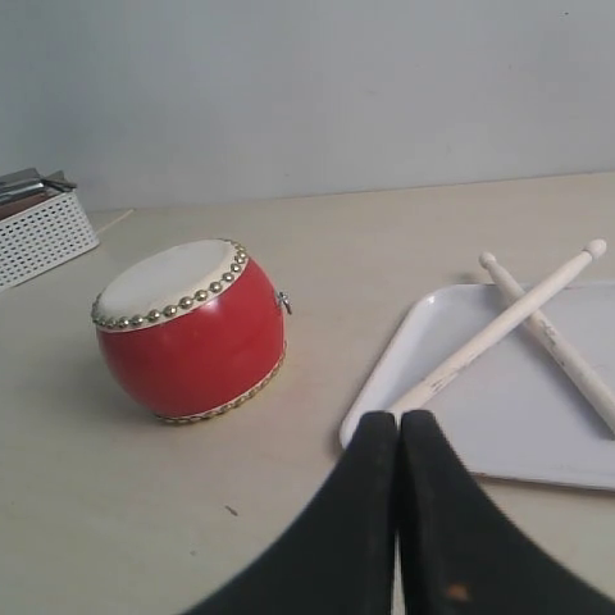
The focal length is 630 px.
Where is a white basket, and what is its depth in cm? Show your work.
Location: (31, 242)
Endpoints: (17, 214), (43, 271)
Apparent size = sqrt((43 - 17)**2 + (271 - 214)**2) = 63 px
True size ~ 8.7 cm
Depth = focal length * true size / apparent size = 630 * 8.7 / 63 = 87.0 cm
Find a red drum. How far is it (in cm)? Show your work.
Location: (187, 323)
Endpoints: (126, 390), (260, 268)
Apparent size = sqrt((260 - 126)**2 + (390 - 268)**2) = 181 px
True size ~ 13.2 cm
Depth = focal length * true size / apparent size = 630 * 13.2 / 181 = 45.9 cm
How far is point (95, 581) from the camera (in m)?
0.386
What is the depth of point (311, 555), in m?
0.072
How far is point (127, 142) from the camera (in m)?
0.956
